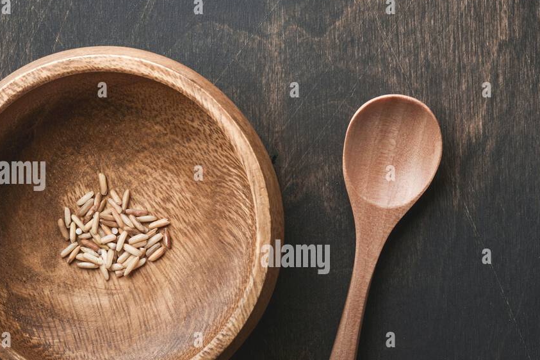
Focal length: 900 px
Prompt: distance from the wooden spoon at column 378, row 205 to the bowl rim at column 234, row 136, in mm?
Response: Around 59 mm

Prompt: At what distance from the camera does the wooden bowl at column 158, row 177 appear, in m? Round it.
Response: Around 0.32 m

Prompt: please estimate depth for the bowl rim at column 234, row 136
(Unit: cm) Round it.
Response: Around 29 cm

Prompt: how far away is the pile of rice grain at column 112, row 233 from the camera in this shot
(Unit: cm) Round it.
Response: Around 32 cm

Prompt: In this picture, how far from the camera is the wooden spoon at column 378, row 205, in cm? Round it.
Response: Around 32 cm

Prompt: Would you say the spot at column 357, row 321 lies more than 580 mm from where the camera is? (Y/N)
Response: N

